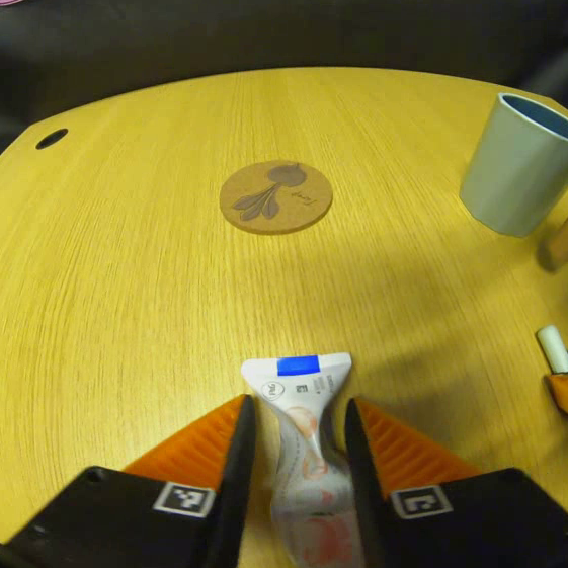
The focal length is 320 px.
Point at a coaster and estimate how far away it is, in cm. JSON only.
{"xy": [274, 198], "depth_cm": 23.4}
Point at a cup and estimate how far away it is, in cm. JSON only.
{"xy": [535, 146], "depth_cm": 15.0}
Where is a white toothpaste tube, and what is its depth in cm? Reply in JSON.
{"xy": [297, 384], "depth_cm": 14.4}
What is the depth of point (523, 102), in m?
0.17
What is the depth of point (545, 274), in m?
0.20
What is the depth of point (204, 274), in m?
0.20
